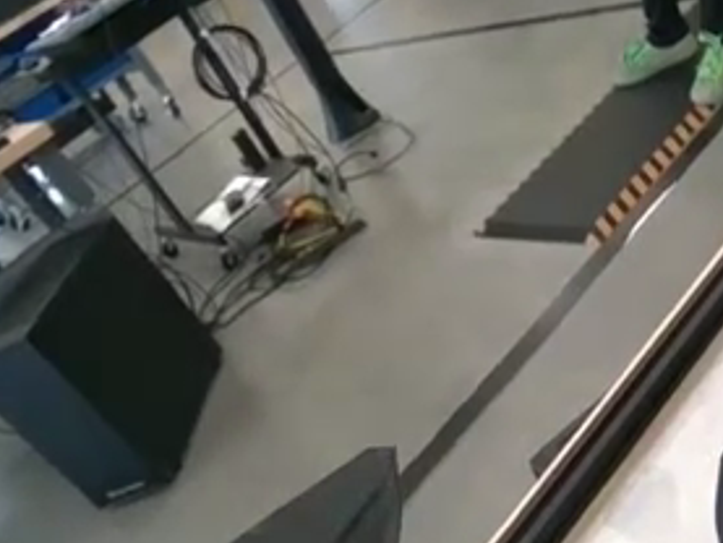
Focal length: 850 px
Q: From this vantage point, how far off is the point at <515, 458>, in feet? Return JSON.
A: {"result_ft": 5.7}
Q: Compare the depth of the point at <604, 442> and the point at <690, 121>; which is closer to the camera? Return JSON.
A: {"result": "point at <604, 442>"}
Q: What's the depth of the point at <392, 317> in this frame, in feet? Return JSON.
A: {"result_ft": 8.1}
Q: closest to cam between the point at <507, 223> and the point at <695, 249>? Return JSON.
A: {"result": "point at <695, 249>"}
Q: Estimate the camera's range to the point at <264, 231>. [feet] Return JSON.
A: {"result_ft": 11.1}
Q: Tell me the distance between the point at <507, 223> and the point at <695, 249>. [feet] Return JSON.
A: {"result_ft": 2.3}
